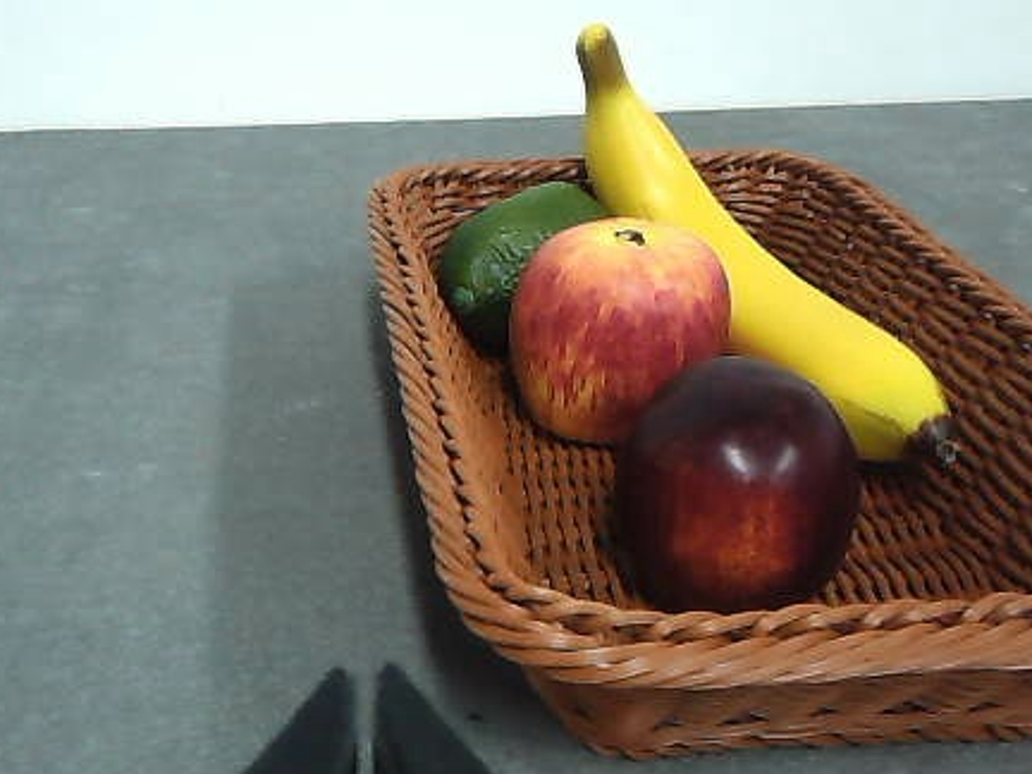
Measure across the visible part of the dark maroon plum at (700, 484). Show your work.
Physical size ≈ 6.1 cm
Edge pixels: (615, 484), (858, 484)
Apparent size = 858 - 615 = 243 px
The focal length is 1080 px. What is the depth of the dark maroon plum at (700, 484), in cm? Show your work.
Depth = focal length × physical size / apparent size = 1080 × 6.1 / 243 = 27.1 cm
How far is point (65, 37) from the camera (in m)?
0.664
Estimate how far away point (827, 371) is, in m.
0.336
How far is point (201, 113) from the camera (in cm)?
69.7
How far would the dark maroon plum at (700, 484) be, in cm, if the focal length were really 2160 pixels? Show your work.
Depth = focal length × physical size / apparent size = 2160 × 6.1 / 243 = 54.2 cm
